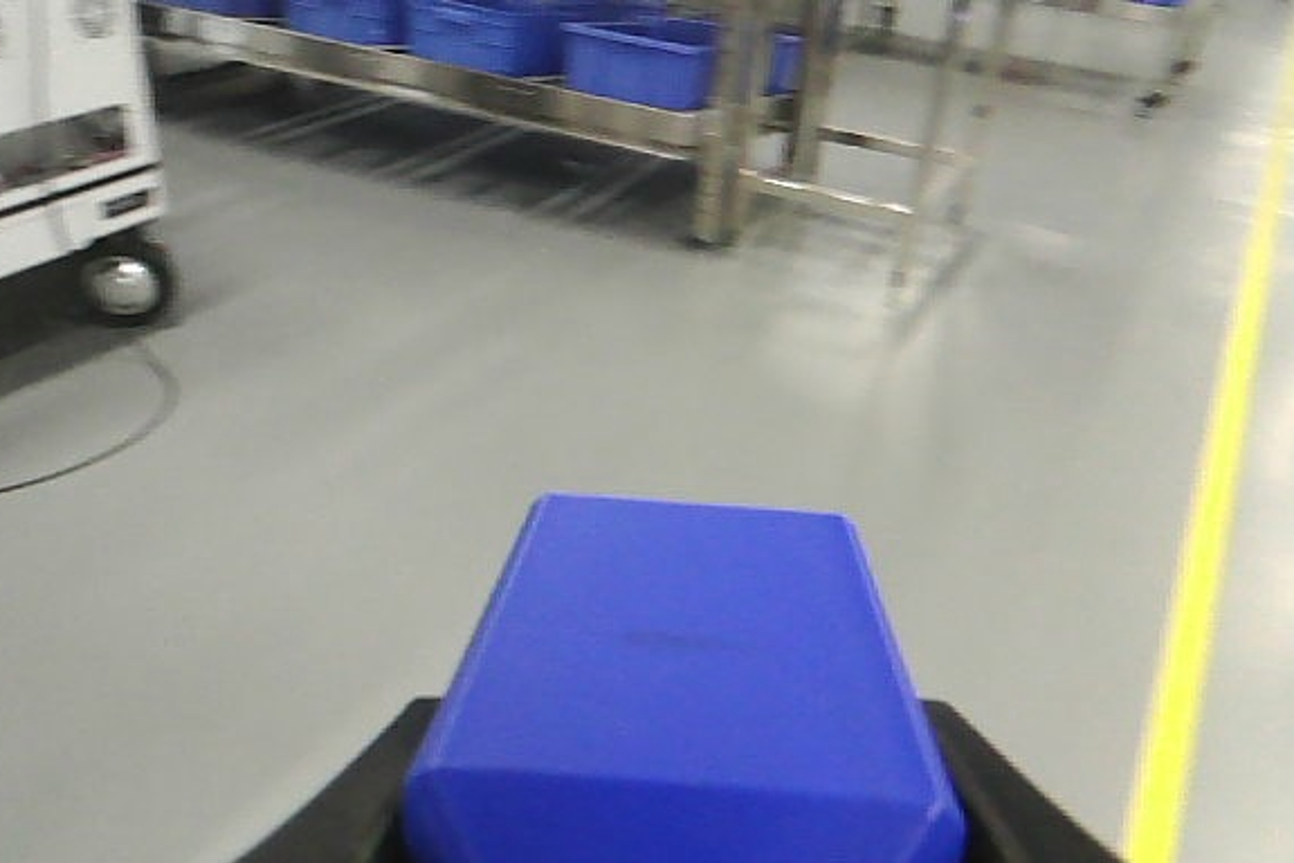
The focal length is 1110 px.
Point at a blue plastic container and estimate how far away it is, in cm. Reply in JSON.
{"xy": [681, 810], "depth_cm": 8.9}
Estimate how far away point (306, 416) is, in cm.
210.8
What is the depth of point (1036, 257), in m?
3.104
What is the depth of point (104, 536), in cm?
176.3
